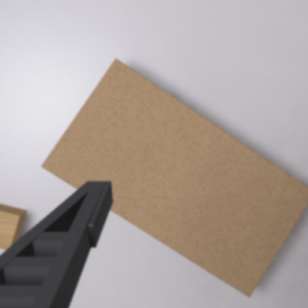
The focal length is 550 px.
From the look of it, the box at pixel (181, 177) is 15.4 inches from the camera.
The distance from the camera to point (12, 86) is 16.9 inches.
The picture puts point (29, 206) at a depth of 17.2 inches.
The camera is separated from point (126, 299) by 17.4 inches.
